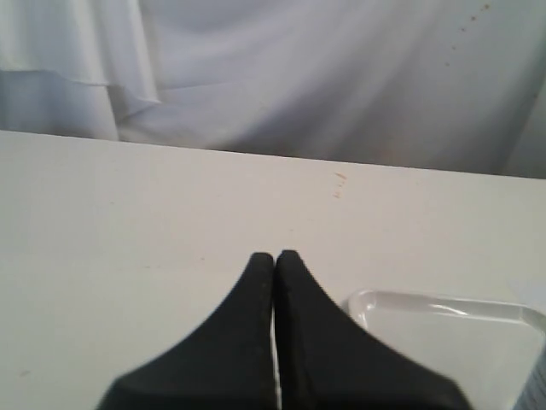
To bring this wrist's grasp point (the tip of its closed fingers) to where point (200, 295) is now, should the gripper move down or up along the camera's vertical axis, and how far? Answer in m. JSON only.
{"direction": "down", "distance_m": 0.072}

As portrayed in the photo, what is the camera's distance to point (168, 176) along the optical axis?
0.605m

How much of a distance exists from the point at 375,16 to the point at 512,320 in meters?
0.541

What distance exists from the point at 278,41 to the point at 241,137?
0.202 m

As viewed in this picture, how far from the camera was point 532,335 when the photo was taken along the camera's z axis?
1.269 feet

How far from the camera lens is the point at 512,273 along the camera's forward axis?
0.465 meters

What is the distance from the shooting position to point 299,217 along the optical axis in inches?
21.01

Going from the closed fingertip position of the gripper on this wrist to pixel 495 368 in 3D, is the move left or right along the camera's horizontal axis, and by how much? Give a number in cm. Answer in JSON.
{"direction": "right", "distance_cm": 18.3}

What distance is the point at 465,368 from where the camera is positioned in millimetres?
349

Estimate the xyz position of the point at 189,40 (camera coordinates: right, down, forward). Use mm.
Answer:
(-152, -268, 780)

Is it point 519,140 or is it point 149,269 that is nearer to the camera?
point 149,269

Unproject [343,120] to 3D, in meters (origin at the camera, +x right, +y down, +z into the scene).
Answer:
(0.142, -0.131, 0.833)

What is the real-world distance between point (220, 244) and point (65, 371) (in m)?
0.195

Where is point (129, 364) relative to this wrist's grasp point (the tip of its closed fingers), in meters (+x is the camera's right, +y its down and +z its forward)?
(-0.112, 0.106, 0.209)

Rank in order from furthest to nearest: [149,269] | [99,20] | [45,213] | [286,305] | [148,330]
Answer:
1. [99,20]
2. [45,213]
3. [149,269]
4. [148,330]
5. [286,305]

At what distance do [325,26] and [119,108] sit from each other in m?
0.432

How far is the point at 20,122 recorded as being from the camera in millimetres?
831

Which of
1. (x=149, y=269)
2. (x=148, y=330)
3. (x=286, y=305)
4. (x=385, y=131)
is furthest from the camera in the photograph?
(x=385, y=131)

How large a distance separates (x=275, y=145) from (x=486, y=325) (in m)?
0.548

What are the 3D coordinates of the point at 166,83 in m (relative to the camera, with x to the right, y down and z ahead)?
(-0.205, -0.200, 0.823)

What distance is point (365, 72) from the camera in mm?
785

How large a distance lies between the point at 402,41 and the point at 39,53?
0.649 metres

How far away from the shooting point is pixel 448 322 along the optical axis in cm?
39.4

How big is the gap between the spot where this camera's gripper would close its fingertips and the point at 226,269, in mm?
323

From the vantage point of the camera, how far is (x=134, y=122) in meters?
0.870

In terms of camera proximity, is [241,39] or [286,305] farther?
[241,39]
